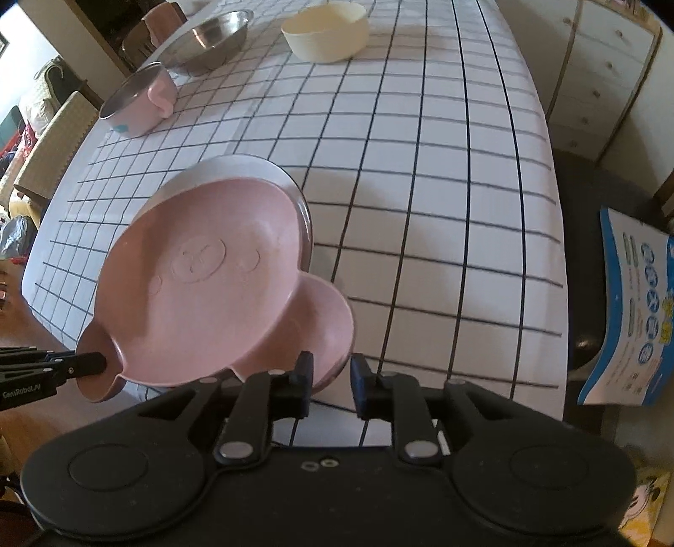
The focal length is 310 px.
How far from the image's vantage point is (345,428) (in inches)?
7.99

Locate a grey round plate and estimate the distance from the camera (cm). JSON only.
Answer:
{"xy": [227, 166], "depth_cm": 26.1}

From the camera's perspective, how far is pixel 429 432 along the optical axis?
0.062m

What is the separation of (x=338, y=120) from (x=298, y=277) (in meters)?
0.211

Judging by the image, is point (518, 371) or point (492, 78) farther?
point (492, 78)

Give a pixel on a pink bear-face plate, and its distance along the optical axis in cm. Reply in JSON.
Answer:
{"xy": [202, 286], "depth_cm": 21.8}

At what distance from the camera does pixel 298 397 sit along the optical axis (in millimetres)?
90

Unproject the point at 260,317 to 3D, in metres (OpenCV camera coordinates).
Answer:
(-0.044, 0.019, 0.193)

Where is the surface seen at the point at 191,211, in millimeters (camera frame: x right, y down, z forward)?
(-118, -64, 243)

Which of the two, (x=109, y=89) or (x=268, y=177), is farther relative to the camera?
(x=109, y=89)

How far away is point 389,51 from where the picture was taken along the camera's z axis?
1.077 feet

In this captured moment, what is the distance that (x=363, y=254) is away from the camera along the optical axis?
9.54 inches

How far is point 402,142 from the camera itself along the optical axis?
0.270 metres

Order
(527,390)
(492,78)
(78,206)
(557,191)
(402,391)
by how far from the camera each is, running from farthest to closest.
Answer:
(78,206) → (492,78) → (557,191) → (527,390) → (402,391)

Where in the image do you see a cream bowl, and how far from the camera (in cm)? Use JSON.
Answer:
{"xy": [324, 33], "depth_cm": 28.1}

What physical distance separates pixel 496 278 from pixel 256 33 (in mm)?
577

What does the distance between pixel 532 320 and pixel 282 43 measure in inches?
20.32

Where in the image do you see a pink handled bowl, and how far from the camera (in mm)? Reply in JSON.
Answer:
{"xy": [135, 105], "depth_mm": 319}

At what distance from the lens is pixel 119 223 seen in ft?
1.081

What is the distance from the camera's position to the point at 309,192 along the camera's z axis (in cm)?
27.3

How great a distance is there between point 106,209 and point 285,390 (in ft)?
1.383

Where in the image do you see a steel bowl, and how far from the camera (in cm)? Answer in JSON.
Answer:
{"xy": [210, 38], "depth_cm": 41.8}
